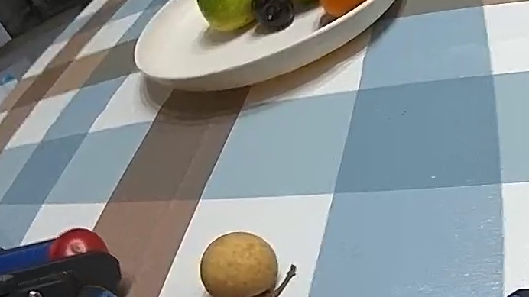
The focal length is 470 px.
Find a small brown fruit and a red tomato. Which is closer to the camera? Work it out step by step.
Small brown fruit: at (239, 268), depth ~ 14.9 cm
Red tomato: at (78, 240), depth ~ 18.0 cm
Depths: 14.9 < 18.0
Closer: small brown fruit
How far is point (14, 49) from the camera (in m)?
2.654
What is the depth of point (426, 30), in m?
0.241
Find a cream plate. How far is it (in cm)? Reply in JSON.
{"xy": [180, 50], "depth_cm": 32.0}
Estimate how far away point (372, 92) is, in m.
0.220
